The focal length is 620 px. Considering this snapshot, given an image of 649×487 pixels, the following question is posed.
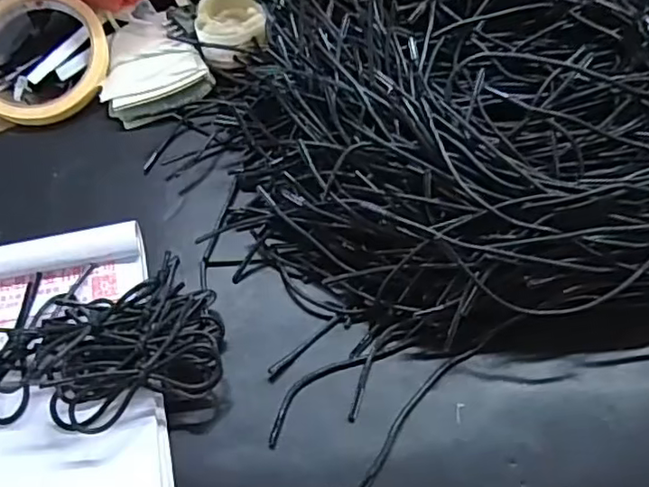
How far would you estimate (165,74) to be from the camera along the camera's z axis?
0.405 meters

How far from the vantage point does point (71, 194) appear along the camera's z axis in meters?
0.375

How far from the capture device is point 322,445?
296mm

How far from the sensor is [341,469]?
0.290 metres

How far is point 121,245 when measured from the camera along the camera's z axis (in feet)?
1.100

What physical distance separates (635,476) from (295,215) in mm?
205

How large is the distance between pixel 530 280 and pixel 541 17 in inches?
7.39

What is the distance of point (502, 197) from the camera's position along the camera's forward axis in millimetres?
316

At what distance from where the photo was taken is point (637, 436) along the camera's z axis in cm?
29.9

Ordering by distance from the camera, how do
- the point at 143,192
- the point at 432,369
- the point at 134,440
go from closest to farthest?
1. the point at 134,440
2. the point at 432,369
3. the point at 143,192

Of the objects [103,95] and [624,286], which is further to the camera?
[103,95]

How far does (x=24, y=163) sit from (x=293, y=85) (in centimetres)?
18.1

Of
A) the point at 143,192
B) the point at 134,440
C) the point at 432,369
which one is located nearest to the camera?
the point at 134,440

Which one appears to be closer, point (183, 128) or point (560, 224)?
point (560, 224)

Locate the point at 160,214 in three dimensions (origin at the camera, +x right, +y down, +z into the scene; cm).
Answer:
(-10.0, -1.8, 37.0)

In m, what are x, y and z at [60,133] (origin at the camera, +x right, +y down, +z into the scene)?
(-0.174, -0.072, 0.400)

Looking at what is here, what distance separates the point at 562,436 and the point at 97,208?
28.5 centimetres

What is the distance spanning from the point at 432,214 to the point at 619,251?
90mm

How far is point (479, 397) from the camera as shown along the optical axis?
1.021ft

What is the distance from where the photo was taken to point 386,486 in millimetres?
287

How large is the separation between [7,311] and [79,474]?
100 millimetres

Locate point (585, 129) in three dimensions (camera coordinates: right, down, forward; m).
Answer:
(0.136, -0.060, 0.335)
